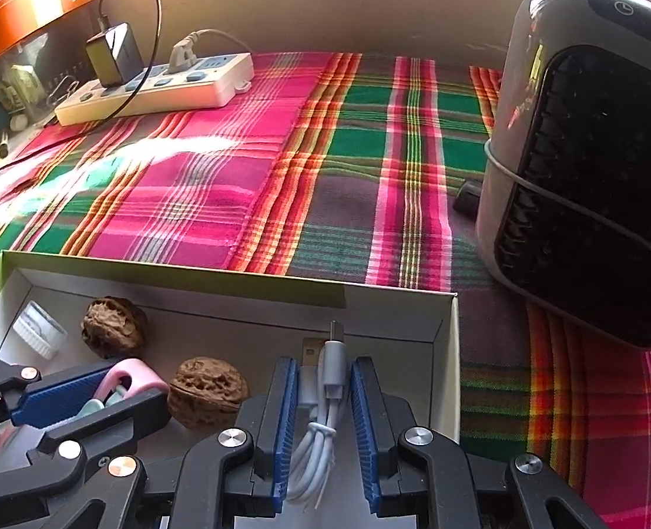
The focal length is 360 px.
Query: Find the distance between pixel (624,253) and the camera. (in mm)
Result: about 93 millimetres
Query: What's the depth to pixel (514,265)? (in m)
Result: about 0.130 metres
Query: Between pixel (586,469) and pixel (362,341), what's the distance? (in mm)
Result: about 110 millimetres
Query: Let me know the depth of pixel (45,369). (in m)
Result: about 0.140 metres
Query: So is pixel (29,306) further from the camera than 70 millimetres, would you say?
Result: yes
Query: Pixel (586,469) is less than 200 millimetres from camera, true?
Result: yes
